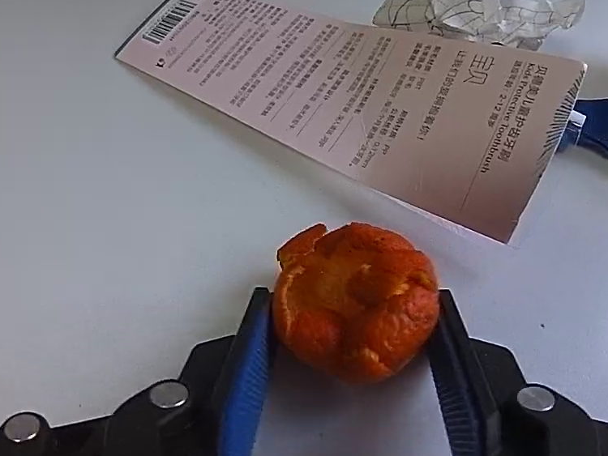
> Advising a photographer using on-camera flash on two matching objects: which risks being underexposed, the pink printed card at (x=353, y=99) or the orange peel?
the pink printed card
> To touch the pink printed card at (x=353, y=99), would the camera have to travel farther than the orange peel is from it?
yes
